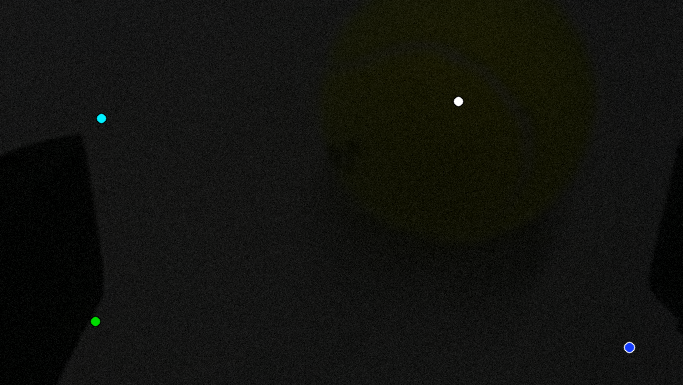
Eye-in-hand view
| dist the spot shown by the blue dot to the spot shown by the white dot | 0.088 m |
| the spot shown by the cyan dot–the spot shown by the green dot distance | 0.063 m |
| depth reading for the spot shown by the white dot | 0.146 m |
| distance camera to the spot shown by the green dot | 0.170 m |
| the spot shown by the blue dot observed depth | 0.184 m |
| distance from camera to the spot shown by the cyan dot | 0.203 m |
